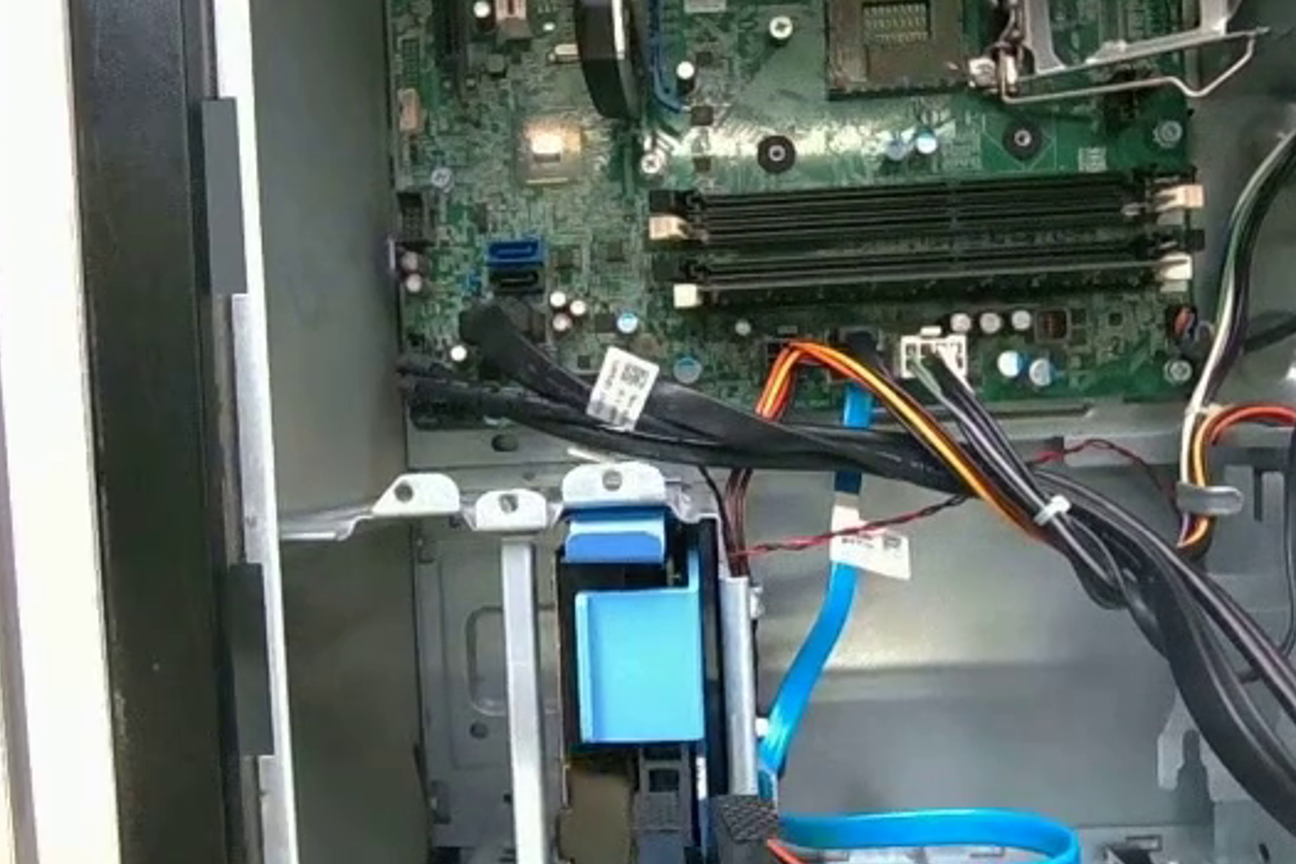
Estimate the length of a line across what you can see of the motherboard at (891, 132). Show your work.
Physical size ~ 24.2 cm
Edge pixels: (398, 132), (1191, 132)
Size in pixels = 1191 - 398 = 793 px
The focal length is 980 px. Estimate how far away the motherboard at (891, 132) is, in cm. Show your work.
Distance from the camera = focal length * physical size / size in pixels = 980 * 24.2 / 793 = 29.9 cm
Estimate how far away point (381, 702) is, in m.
0.283
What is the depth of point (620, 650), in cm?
16.7
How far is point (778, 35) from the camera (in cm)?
29.9
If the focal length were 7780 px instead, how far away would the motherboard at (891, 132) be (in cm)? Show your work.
Distance from the camera = focal length * physical size / size in pixels = 7780 * 24.2 / 793 = 237.4 cm
